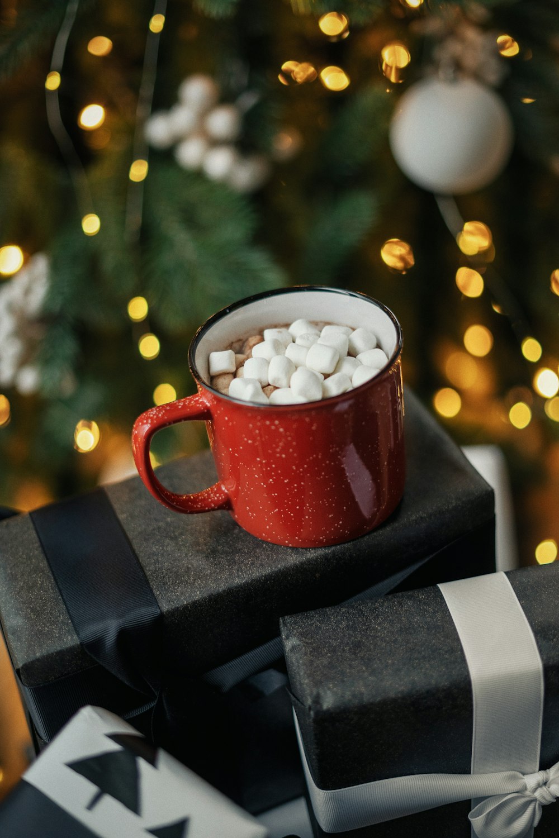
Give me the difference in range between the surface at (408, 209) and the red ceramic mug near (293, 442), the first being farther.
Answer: 329 millimetres
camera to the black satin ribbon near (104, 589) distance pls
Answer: 424 millimetres
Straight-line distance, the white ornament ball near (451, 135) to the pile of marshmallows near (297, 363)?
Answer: 206 millimetres
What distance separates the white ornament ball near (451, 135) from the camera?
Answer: 554 millimetres
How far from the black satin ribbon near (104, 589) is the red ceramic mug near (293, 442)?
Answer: 100 millimetres
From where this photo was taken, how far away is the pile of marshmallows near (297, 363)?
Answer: 415 millimetres
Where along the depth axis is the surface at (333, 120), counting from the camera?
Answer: 621 millimetres
